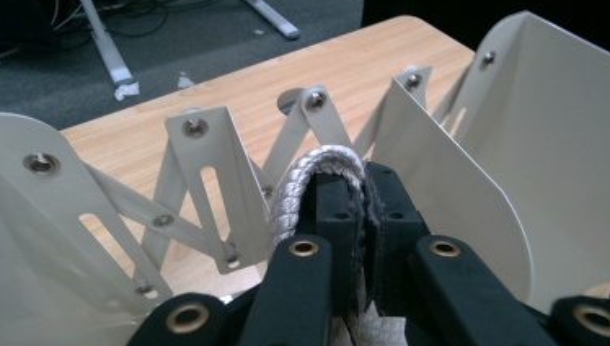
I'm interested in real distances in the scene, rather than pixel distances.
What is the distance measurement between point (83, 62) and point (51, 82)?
0.15m

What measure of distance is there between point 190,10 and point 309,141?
167.0 cm

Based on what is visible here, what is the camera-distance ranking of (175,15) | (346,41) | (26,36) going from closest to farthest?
(346,41) → (26,36) → (175,15)

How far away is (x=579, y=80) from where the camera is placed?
161 mm

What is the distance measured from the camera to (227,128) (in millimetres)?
139

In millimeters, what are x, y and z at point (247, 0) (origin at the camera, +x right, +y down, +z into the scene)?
(-288, -860, 1763)

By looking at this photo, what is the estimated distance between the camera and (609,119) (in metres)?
0.16

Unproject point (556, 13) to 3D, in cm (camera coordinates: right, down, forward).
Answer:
(61.6, -38.9, 83.3)

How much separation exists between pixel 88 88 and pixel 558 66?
152.3 cm

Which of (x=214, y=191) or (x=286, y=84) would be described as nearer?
(x=214, y=191)

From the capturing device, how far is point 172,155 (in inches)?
5.66

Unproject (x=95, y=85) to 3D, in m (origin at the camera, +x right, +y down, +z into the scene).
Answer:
(-0.791, -0.330, 1.351)

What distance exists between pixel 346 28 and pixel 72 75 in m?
1.17

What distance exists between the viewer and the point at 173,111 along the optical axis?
0.36 metres

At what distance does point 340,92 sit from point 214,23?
1.47 m

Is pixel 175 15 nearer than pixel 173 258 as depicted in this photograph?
No

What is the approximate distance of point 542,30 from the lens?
165 millimetres

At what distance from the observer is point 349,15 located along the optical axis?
1.75 m

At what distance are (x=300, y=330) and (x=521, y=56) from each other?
0.608 ft

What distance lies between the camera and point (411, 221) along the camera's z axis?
3.02 inches

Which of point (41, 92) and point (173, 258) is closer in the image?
point (173, 258)

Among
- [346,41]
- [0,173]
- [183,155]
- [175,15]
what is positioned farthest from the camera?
[175,15]

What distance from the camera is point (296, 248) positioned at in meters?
0.07
